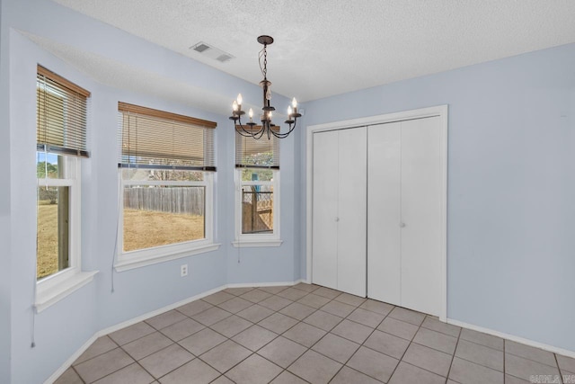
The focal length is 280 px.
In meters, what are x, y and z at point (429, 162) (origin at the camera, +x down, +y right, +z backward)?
(-0.31, 1.49, -2.93)

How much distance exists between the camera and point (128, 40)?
7.13 feet

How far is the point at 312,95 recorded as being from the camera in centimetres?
359

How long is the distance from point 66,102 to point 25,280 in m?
1.33

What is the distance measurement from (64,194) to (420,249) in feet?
11.2

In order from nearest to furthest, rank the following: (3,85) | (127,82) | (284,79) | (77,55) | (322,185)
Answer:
(3,85), (77,55), (127,82), (284,79), (322,185)

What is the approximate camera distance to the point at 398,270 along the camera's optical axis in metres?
3.16

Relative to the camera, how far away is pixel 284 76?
117 inches

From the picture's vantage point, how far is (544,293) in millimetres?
2350

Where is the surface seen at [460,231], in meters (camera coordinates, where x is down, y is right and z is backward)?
(0.39, 1.70, -2.73)

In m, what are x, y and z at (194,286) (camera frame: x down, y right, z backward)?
(1.12, -1.10, -3.30)

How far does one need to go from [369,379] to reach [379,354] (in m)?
0.33

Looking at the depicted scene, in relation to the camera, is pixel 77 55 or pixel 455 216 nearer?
pixel 77 55

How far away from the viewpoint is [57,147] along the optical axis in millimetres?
2064

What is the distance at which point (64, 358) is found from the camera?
2061 millimetres

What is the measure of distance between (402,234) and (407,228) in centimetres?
9

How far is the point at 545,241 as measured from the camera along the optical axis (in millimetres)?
2342

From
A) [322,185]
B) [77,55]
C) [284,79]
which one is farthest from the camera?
[322,185]

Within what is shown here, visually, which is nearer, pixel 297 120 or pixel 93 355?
pixel 93 355

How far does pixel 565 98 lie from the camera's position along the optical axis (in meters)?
2.27

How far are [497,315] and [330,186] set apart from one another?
2.13 metres

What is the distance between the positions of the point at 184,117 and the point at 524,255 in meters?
3.61

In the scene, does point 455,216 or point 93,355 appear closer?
point 93,355
